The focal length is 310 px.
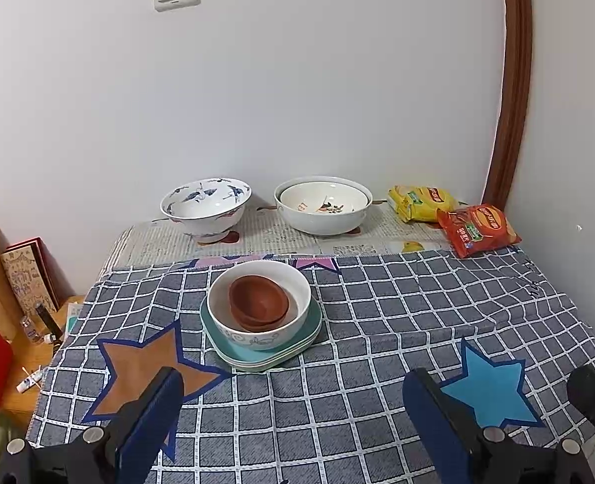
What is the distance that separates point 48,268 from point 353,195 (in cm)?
85.0

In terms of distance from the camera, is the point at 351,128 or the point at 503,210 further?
the point at 503,210

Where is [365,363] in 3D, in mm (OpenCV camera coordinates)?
(84, 146, 345)

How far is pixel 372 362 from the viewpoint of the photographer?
0.347 m

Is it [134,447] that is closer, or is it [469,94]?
[134,447]

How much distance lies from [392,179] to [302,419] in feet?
2.006

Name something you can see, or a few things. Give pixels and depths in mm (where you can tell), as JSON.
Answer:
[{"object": "blue-patterned bowl", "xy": [205, 206], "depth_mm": 645}, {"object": "wide white bowl", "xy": [323, 206]}]

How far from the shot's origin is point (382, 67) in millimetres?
588

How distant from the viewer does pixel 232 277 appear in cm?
38.2

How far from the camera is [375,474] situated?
23.0 centimetres

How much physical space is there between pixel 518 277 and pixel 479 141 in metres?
0.413

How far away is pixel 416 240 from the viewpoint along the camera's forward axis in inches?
23.04

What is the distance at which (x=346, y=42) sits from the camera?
551mm

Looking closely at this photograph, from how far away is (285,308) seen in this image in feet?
1.172

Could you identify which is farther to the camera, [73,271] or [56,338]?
[73,271]

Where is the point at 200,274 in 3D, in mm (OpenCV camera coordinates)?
(-156, 50, 473)

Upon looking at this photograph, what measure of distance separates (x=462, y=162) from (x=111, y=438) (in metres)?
0.885

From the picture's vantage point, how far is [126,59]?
0.485 metres
